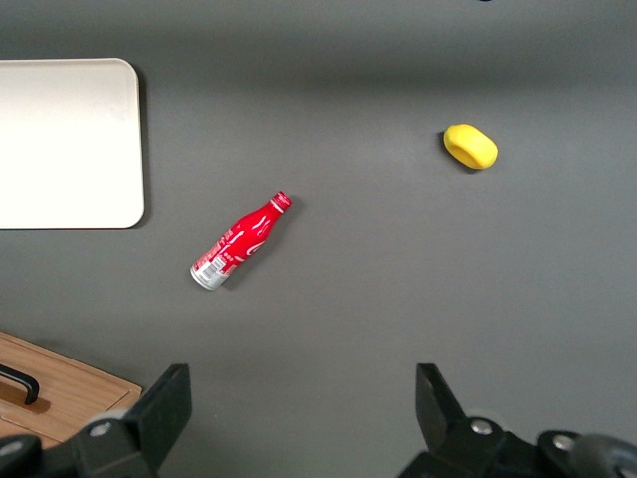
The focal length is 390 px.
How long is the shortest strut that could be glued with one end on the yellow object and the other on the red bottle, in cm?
24.8 cm
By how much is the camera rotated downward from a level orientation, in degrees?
86 degrees
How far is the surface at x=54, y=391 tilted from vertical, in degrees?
6 degrees
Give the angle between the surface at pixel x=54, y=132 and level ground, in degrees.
0 degrees
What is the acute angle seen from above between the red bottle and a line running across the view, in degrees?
44 degrees
